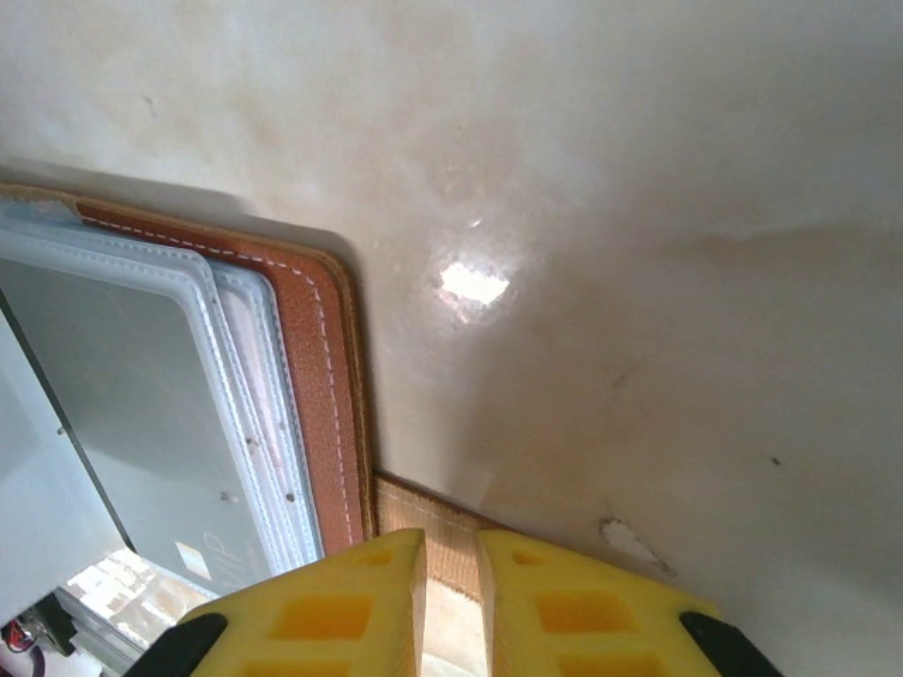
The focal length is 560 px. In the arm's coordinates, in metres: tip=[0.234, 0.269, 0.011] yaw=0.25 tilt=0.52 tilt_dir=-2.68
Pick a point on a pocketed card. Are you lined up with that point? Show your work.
Pocketed card: at (127, 409)
Where the gripper would land: (460, 546)
Error right in the image: about -0.067 m
Error up in the image: about 0.011 m
Image right, in the arm's axes = (cos(yaw), sin(yaw)) = (cos(0.25), sin(0.25)) = (0.969, 0.247)
Image up, in the arm's axes = (-sin(yaw), cos(yaw)) = (-0.247, 0.969)
Move = error right * image right + error up * image up = -0.067 * (0.969, 0.247) + 0.011 * (-0.247, 0.969) = (-0.068, -0.006) m
Goal = tip + move = (0.234, 0.269) + (-0.068, -0.006) = (0.166, 0.263) m
Distance to move = sqrt((-0.068)^2 + (-0.006)^2) = 0.068 m
Lined up (within 0.02 m)? 0.068 >= 0.02, so no
